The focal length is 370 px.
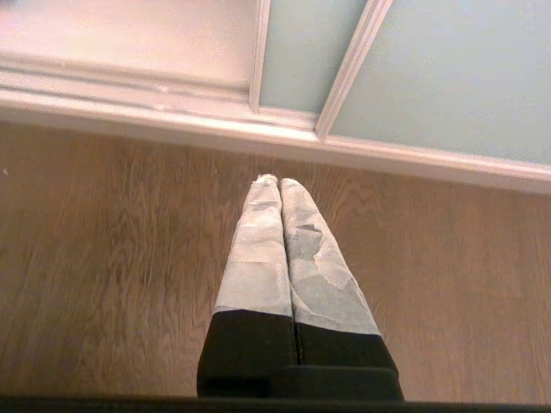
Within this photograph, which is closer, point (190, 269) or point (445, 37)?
point (445, 37)

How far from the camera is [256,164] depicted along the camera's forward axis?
2.364 feet

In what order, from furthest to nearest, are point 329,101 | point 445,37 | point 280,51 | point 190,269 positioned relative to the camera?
1. point 190,269
2. point 329,101
3. point 280,51
4. point 445,37

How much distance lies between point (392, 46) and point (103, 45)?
0.520 m

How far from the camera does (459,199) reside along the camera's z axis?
2.472 feet

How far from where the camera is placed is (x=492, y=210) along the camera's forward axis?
756mm

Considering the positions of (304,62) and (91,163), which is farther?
(91,163)

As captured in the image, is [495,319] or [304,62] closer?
[304,62]

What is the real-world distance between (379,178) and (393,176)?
0.029 m

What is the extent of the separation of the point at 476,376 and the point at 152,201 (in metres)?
0.643

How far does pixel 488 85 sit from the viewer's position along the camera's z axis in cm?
51.9

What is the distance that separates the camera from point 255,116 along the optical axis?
67.2 centimetres

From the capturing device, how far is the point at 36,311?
1.923ft

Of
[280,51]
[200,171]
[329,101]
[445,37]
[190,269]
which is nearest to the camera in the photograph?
[445,37]

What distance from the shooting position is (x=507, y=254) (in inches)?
28.84

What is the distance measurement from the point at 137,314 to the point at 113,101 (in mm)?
383

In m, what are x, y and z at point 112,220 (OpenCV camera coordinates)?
(-0.297, 0.026, 0.649)

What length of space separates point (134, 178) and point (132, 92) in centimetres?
15.9

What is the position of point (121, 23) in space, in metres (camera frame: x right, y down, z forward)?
(-0.297, -0.354, 0.689)

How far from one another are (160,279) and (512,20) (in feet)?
1.971

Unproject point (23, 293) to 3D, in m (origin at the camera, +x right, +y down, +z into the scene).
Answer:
(-0.431, 0.150, 0.591)

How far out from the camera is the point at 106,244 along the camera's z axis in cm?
63.5

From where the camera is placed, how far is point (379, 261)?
692mm
